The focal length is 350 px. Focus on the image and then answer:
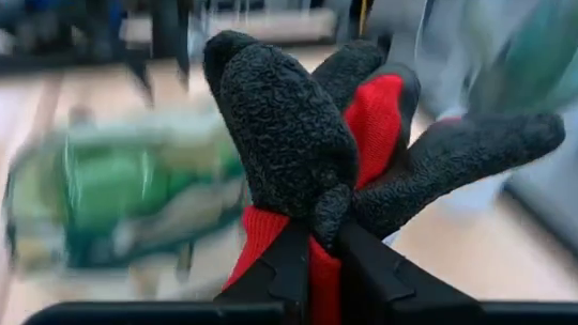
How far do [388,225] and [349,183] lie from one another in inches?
0.67

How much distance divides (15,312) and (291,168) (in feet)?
1.039

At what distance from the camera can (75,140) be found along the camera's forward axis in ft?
0.796

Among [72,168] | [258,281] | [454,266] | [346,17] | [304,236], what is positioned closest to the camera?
[258,281]

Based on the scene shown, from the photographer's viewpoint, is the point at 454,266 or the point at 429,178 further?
the point at 454,266

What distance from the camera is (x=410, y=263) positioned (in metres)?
0.072

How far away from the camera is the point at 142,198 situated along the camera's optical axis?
22.8 cm

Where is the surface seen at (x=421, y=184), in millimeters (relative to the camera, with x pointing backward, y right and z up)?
(-105, 40, -7)

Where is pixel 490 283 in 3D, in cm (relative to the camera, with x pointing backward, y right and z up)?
(-32.8, 19.2, -11.6)

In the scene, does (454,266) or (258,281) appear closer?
(258,281)

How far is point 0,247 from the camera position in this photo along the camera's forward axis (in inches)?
12.57

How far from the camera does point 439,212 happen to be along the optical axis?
39.0 centimetres

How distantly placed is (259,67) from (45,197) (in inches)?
7.88

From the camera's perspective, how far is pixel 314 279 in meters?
0.080

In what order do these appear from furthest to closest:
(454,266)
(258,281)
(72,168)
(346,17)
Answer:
(346,17) > (454,266) > (72,168) > (258,281)

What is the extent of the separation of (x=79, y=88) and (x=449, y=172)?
0.561m

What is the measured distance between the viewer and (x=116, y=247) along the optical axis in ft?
0.711

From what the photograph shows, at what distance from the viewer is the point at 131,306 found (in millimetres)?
34

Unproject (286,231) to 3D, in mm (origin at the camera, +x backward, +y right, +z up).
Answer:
(-92, -1, -19)

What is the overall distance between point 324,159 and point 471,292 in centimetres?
30.1

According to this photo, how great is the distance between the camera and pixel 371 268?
0.070 m

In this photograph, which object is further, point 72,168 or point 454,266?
point 454,266

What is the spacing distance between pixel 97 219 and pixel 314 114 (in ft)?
0.609
